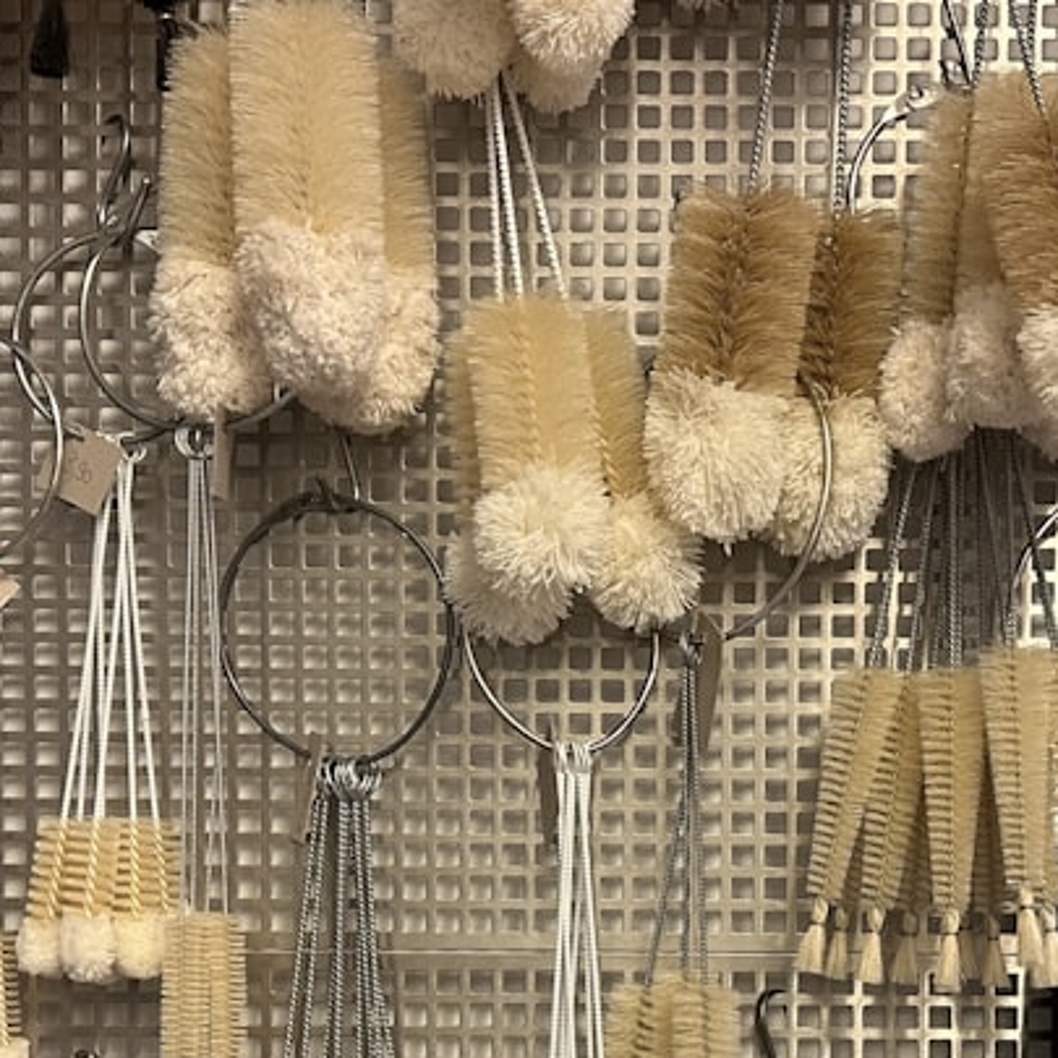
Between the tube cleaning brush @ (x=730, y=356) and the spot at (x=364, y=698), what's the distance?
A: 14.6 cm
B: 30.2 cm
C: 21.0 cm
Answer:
C: 21.0 cm
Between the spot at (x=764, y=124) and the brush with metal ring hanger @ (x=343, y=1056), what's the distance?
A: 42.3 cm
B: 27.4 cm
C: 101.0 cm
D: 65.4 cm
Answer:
A: 42.3 cm
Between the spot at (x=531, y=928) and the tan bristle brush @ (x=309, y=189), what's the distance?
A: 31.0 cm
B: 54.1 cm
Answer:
A: 31.0 cm
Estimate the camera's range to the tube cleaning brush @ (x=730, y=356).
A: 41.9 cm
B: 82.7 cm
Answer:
B: 82.7 cm
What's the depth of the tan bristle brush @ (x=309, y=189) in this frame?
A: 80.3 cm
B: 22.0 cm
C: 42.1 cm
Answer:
A: 80.3 cm
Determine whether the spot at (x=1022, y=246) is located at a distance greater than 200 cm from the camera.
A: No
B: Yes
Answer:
A: No
